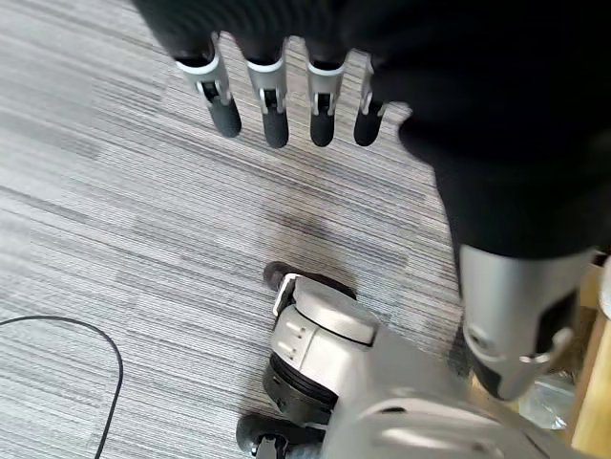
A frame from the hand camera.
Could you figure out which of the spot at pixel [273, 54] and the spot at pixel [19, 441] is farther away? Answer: spot at pixel [19, 441]
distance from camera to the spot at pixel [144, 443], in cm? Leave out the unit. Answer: 57.8
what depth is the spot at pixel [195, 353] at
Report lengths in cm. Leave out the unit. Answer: 58.6
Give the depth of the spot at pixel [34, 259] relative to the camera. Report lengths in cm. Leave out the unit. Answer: 56.1
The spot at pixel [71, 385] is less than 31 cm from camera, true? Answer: no
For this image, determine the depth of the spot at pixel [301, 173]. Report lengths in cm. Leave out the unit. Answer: 60.4
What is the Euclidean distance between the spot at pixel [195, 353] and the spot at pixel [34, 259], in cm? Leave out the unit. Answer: 34.7
